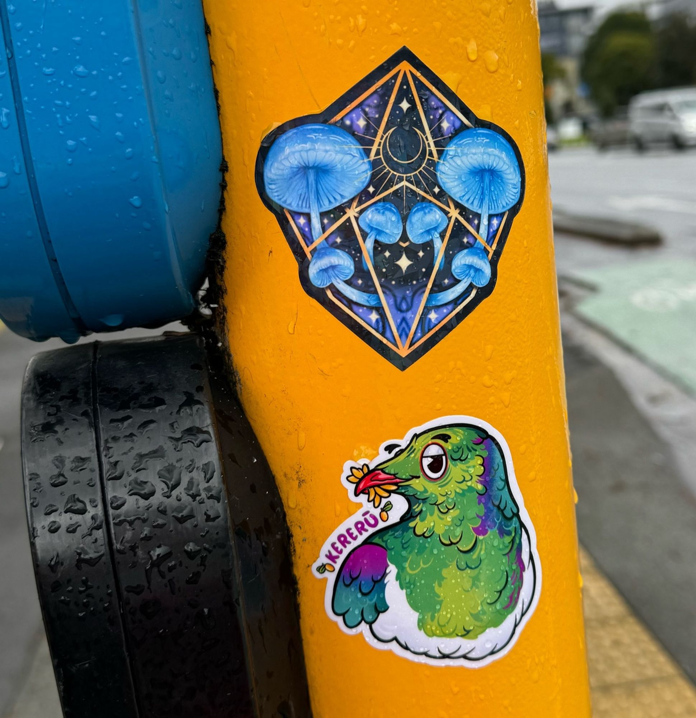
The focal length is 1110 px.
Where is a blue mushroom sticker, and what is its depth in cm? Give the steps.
Location: (395, 205)
Opposite edges: (381, 58), (420, 356)
Size in pixels = sqrt((420 - 381)**2 + (356 - 58)**2) = 301 px
Physical size ~ 7.2 cm
Depth = focal length * physical size / size in pixels = 1110 * 7.2 / 301 = 26.6 cm
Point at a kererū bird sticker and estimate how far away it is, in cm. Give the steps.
Location: (435, 547)
Opposite edges: (425, 661), (448, 418)
Size in pixels = sqrt((448 - 425)**2 + (661 - 418)**2) = 244 px
Physical size ~ 6.1 cm
Depth = focal length * physical size / size in pixels = 1110 * 6.1 / 244 = 27.8 cm
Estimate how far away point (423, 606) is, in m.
0.280
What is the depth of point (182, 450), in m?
0.265
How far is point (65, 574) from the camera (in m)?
0.256
